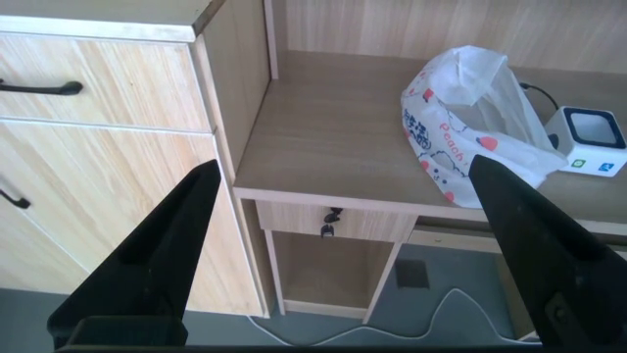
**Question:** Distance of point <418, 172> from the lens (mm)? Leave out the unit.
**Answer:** 538

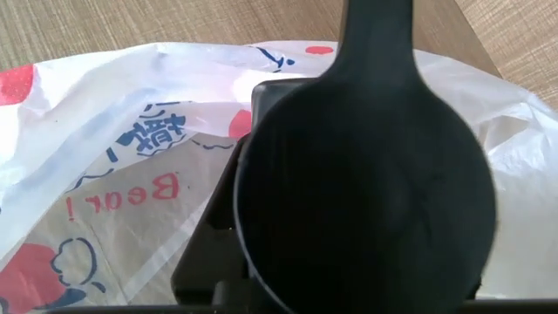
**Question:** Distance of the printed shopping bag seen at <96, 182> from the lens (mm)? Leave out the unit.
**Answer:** 169

